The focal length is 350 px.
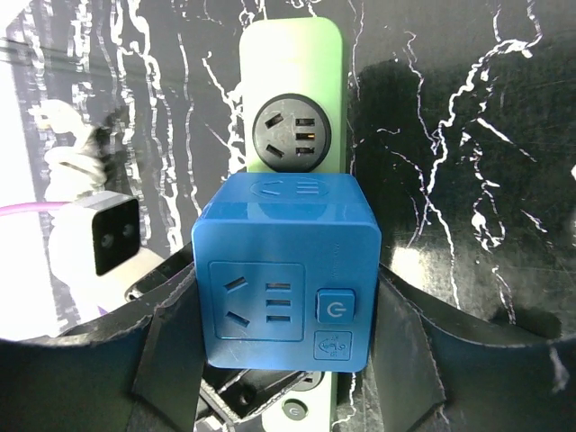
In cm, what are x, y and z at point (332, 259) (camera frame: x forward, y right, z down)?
(10.5, 1.2, 1.2)

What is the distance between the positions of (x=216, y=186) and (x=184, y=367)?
20.4cm

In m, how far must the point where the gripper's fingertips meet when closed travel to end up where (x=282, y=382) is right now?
0.087

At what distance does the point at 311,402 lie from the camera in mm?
217

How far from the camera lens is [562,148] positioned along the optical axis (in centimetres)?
15.2

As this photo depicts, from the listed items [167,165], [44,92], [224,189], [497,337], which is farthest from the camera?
[44,92]

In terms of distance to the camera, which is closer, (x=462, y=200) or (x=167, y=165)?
(x=462, y=200)

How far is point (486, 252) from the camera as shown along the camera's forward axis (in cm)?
17.7

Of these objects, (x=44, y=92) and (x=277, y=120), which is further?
(x=44, y=92)

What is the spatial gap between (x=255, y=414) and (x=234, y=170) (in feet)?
0.561

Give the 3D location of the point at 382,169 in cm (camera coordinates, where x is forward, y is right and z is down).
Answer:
(20.4, 5.2, -2.9)

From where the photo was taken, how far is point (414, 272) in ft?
0.661

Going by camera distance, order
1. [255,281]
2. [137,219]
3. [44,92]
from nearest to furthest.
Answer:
1. [255,281]
2. [137,219]
3. [44,92]

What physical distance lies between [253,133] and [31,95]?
0.538 metres

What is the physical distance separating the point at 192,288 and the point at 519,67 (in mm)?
168

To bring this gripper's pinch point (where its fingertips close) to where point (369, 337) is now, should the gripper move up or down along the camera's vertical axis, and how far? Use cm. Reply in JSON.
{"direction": "down", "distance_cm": 1.9}

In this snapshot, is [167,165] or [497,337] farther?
[167,165]

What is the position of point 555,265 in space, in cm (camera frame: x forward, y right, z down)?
(16.0, 12.1, 2.1)

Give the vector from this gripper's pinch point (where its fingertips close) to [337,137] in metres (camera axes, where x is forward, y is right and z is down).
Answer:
(0.005, 0.022, -0.055)

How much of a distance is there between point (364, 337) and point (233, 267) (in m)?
0.048

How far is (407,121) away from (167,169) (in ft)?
0.752

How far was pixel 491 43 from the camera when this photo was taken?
16.2 centimetres

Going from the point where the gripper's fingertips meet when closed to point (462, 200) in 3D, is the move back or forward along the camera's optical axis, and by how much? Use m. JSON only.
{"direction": "forward", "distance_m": 0.031}

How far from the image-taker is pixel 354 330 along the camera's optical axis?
0.370 feet

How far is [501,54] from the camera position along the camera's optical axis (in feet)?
0.524

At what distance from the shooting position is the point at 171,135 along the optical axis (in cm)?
32.1

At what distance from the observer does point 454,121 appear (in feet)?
0.579
